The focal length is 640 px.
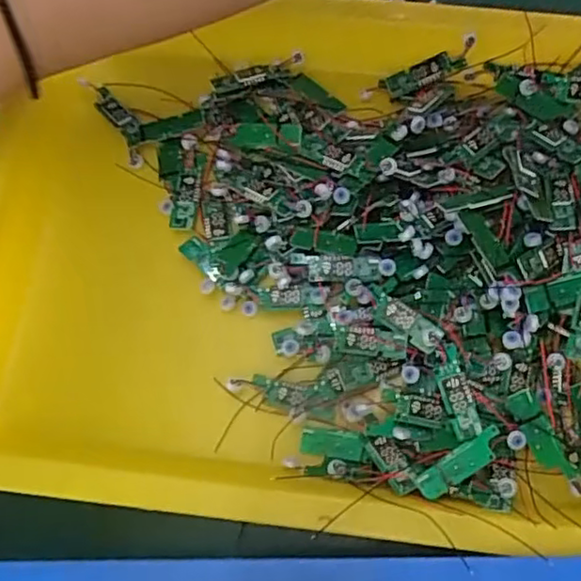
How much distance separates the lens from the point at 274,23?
341 millimetres

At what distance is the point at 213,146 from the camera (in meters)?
0.344

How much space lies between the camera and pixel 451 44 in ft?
1.096

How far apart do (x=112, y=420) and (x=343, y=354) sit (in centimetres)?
11.4

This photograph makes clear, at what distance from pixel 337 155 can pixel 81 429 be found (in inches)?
7.01

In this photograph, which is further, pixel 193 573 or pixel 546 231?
pixel 546 231

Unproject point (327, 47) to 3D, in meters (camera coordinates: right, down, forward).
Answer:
(0.021, -0.129, 0.349)

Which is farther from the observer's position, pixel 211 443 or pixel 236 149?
pixel 236 149

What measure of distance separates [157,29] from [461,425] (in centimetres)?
22.1

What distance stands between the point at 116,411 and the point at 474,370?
171 mm

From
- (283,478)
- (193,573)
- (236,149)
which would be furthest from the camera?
(236,149)

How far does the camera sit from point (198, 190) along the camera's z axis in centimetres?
33.7

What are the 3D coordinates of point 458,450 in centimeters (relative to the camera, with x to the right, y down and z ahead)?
(7.3, 7.0, 26.6)

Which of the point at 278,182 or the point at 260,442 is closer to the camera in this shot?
the point at 260,442

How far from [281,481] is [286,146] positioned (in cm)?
16.6

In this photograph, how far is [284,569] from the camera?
24.4 cm

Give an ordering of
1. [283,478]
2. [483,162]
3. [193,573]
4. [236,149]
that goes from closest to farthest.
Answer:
[193,573], [283,478], [483,162], [236,149]

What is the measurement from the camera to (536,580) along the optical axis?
0.231m

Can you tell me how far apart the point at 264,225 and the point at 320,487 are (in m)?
0.132

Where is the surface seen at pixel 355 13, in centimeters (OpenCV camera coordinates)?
(3.5, -14.1, 33.3)

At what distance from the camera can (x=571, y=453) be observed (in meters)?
0.265

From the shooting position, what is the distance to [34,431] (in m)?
0.305

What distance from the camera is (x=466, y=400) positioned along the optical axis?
0.888 ft
